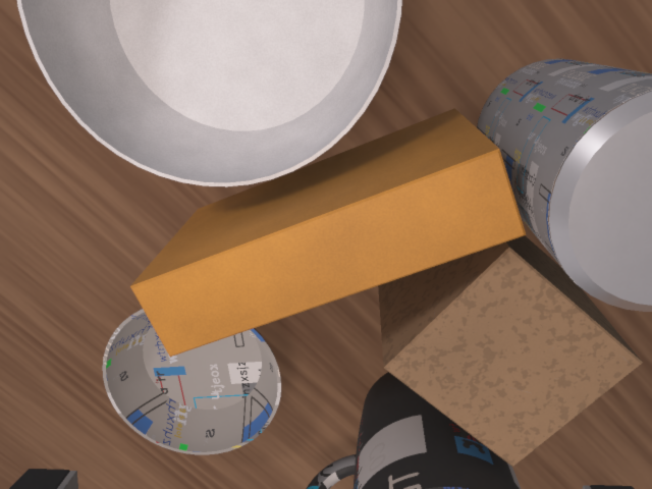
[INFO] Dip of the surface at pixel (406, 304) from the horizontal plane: 90 degrees
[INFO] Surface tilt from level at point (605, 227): 0 degrees
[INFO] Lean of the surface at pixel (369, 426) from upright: 4 degrees
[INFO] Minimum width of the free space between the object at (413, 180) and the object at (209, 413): 1.1cm
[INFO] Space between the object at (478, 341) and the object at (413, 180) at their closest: 0.8cm
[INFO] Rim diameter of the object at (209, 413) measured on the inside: 8.9cm
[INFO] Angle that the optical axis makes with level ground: 69 degrees
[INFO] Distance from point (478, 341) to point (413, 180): 7.2cm
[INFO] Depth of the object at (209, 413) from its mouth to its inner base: 2.1cm
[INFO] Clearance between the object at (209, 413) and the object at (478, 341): 5.9cm
